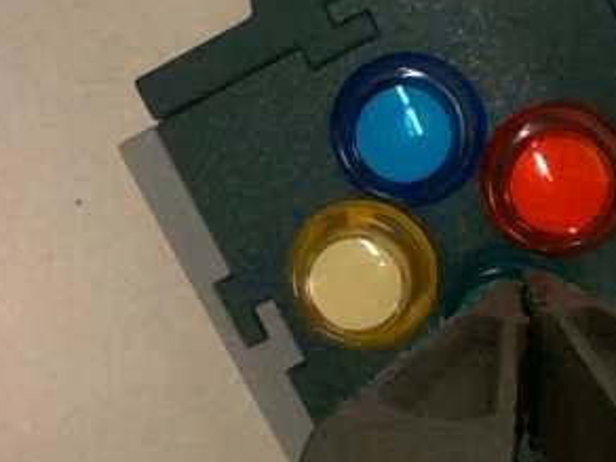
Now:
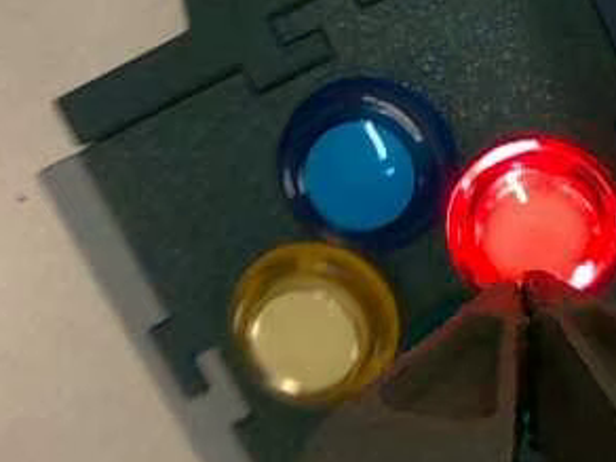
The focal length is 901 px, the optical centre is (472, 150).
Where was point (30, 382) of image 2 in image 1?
[81, 377]
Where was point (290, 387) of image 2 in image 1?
[340, 328]
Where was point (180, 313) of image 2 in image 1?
[242, 268]
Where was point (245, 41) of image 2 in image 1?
[302, 23]
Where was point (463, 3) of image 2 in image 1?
out of view
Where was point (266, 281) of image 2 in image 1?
[320, 235]
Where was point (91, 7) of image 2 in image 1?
[146, 24]
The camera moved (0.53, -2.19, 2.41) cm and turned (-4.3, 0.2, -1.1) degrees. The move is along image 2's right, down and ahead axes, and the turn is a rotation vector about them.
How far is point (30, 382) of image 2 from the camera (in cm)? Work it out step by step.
Same point in image 1: (81, 377)
Lens distortion: small
Without the rotation = (81, 377) rotated by (4.3, -0.2, 1.1) degrees = (80, 299)
Shift in y = 299 - 382 = -83 px
Pixels from centre = 299 - 150 = 149 px
Depth = (focal length · move down - pixels from centre · move ahead) / shift = (901 · (-2.19) - 149 · 2.41) / (-83) = (-1973.19 - 359.09) / (-83) = -2332.28 / (-83) = 28.1 cm
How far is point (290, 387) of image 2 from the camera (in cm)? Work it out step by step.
Same point in image 1: (340, 328)
Lens distortion: small
Without the rotation = (340, 328) rotated by (4.3, -0.2, 1.1) degrees = (336, 256)
Shift in y = 256 - 387 = -131 px
Pixels from centre = 256 - 150 = 106 px
Depth = (focal length · move down - pixels from centre · move ahead) / shift = (901 · (-2.19) - 106 · 2.41) / (-131) = (-1973.19 - 255.46) / (-131) = -2228.65 / (-131) = 17.0 cm
